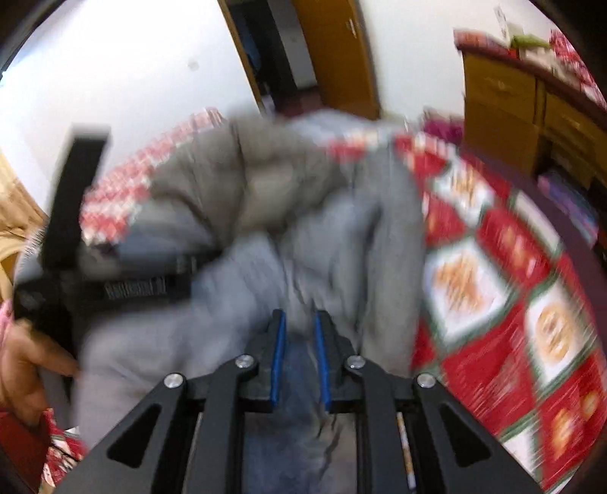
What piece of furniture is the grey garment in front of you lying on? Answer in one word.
Bed
Taking depth into account, what's the distance between the bed cover at (493,285) and pixel (143,134), in centimetres? No need to be exact.
247 cm
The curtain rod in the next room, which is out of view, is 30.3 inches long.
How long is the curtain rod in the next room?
The curtain rod in the next room is 30.3 inches long.
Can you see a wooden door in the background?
Yes, a brown one.
Given the bed cover at (493,285) and pixel (361,78), return the one closer to the camera.
the bed cover at (493,285)
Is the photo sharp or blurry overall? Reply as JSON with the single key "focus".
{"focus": "blurry"}
